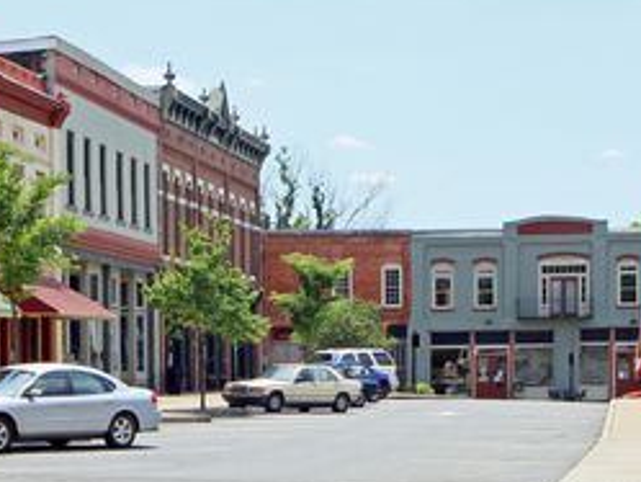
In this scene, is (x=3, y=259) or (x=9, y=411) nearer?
(x=9, y=411)

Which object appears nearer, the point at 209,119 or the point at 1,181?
the point at 1,181

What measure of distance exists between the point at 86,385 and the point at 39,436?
1274 mm

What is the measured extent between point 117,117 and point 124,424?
28.2 meters

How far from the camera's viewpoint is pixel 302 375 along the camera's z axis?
49.4 m

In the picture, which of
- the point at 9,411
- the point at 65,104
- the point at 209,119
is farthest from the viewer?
the point at 209,119

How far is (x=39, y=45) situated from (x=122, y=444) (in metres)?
23.3

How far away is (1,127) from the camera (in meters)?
44.1

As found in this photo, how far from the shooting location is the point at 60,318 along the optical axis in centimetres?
4628

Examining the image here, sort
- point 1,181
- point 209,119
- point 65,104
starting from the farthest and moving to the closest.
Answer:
point 209,119
point 65,104
point 1,181

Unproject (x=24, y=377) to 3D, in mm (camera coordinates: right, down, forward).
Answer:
(-4744, 2192, 27110)

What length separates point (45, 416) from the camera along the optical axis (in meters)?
26.8

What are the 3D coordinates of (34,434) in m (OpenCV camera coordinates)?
(-4.50, 3.04, 26.67)

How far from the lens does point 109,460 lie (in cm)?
2502

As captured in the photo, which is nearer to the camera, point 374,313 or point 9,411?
point 9,411

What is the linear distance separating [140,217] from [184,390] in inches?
348

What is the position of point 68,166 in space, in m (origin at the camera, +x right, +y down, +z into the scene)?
(-7.56, -2.23, 50.61)

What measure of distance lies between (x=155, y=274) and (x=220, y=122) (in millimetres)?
12069

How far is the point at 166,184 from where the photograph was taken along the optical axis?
62314mm

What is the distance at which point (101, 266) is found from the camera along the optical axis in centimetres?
5470

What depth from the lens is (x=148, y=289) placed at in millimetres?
52280

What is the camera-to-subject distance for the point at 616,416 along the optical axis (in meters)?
43.0

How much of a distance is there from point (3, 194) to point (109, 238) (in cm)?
1606
